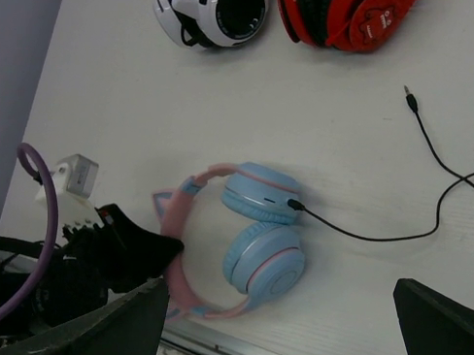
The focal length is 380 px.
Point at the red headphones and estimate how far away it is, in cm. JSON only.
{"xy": [346, 18], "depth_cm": 36.8}
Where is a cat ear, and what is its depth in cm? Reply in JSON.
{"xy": [160, 196], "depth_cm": 53.0}
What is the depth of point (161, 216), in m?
0.49
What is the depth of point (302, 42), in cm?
46.7
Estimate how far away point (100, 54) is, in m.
0.65
